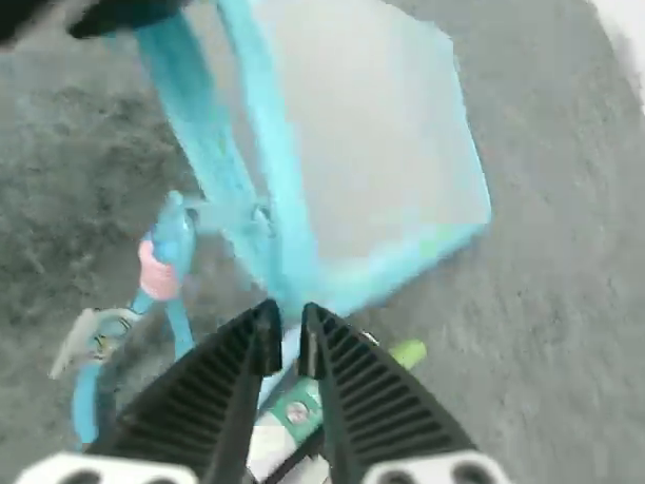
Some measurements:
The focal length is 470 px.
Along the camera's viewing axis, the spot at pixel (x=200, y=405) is 9.2 centimetres out.
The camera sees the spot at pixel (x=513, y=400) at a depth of 27.7 centimetres.
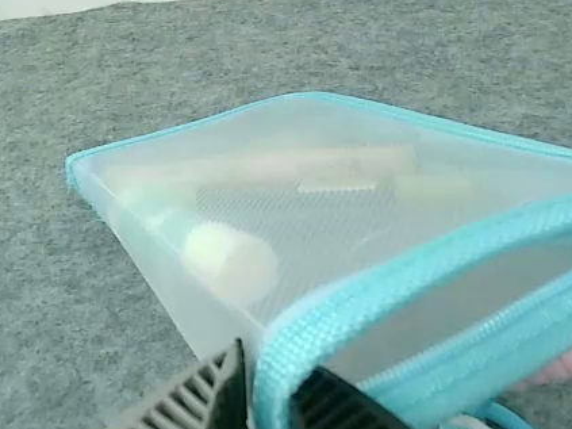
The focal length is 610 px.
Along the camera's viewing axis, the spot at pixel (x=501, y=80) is 29.2 centimetres out.
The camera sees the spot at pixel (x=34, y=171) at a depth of 28.3 centimetres.
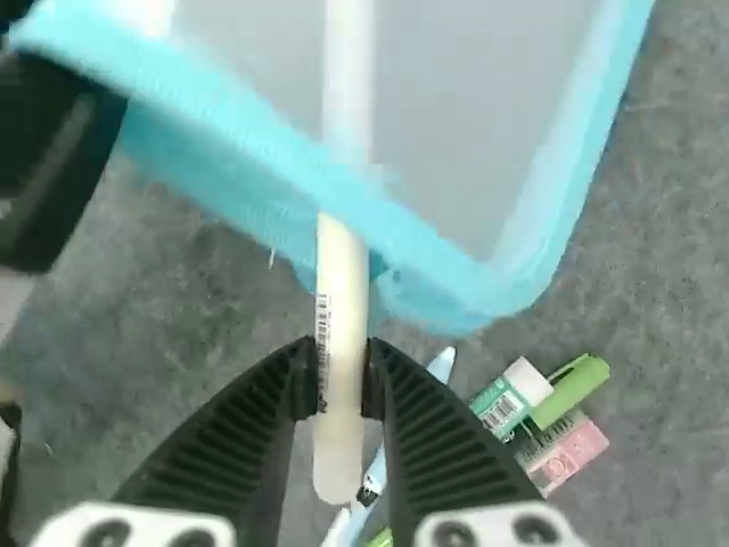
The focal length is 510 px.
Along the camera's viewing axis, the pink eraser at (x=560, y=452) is 22.6 centimetres out.
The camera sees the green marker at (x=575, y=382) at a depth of 22.5 centimetres.
